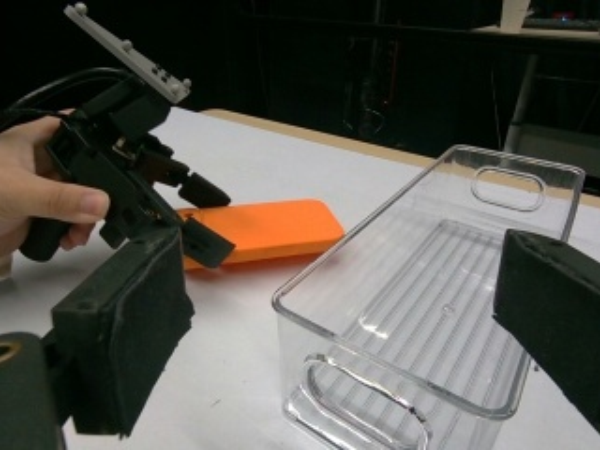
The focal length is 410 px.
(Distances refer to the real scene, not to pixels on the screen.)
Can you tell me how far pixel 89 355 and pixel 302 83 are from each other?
183.8cm

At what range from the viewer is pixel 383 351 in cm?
24.3

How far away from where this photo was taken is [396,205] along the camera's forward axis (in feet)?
0.859

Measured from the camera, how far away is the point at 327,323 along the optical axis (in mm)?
228

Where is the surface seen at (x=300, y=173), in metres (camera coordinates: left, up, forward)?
(-0.001, 0.061, 0.483)

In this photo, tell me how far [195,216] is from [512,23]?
4.016 feet

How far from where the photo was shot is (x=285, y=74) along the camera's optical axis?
1796 mm

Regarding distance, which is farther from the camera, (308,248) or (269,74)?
(269,74)

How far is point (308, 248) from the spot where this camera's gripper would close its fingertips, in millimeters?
195

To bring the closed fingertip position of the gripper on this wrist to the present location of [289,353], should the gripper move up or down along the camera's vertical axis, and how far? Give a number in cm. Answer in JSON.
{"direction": "down", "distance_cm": 5.1}

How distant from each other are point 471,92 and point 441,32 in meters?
0.758

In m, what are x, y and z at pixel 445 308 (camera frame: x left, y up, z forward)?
(-0.099, -0.057, 0.275)

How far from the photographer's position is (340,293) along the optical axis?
0.751ft

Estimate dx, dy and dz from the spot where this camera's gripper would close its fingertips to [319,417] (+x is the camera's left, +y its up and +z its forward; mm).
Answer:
(1, -85, 80)

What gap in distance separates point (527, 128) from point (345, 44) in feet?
2.565

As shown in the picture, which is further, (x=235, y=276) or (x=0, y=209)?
(x=235, y=276)

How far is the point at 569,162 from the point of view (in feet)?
4.982

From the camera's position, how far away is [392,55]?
2.003 meters

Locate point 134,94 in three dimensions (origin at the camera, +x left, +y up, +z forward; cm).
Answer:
(10.0, 7.9, 24.7)

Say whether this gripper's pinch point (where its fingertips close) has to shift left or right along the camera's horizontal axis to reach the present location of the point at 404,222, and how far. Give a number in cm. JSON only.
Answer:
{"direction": "right", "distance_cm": 6.3}

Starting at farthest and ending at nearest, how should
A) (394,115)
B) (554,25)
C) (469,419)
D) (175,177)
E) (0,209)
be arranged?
(394,115)
(554,25)
(175,177)
(0,209)
(469,419)

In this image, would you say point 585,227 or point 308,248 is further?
point 585,227

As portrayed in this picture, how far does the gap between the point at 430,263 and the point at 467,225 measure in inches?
3.05

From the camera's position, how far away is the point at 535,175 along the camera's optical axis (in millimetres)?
319

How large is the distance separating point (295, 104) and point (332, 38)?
330mm

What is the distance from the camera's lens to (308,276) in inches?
7.52

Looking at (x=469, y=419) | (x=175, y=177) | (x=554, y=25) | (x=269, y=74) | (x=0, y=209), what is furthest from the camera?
(x=269, y=74)
